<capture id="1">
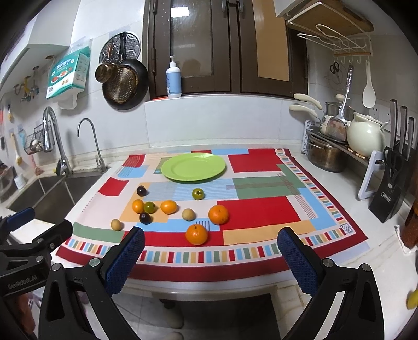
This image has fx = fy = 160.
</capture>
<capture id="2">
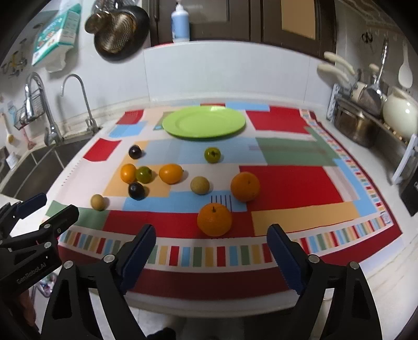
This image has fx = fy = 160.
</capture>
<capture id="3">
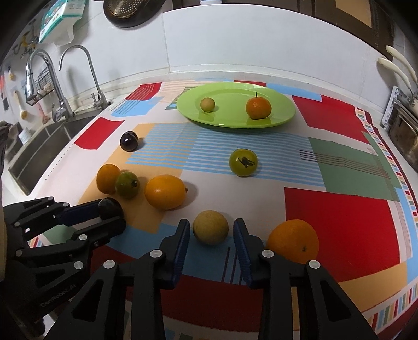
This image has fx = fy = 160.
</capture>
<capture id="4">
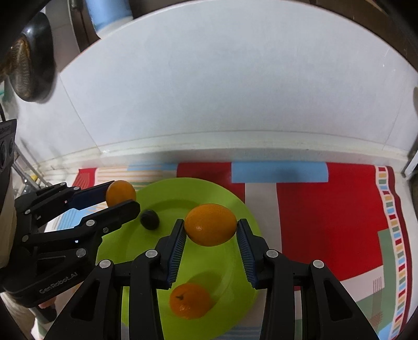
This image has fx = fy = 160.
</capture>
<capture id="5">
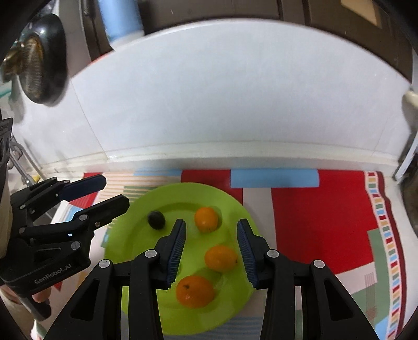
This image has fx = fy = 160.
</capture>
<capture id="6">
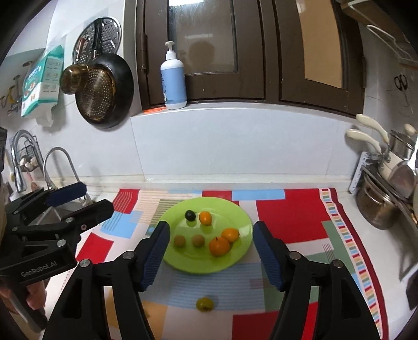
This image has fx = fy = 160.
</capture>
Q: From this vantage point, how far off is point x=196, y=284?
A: I'd estimate 10 inches.
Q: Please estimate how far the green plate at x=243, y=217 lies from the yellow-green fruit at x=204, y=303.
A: They're about 8 inches apart.
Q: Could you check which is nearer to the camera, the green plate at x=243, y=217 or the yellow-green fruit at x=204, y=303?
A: The yellow-green fruit is the nearer one.
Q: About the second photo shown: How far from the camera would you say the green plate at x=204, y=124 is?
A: It's about 16 inches away.
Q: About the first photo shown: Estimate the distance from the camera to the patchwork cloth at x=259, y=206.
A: It's 15 inches away.
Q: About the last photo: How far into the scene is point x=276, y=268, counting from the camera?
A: That's 3 inches.
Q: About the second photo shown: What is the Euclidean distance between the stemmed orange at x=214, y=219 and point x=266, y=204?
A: roughly 4 inches
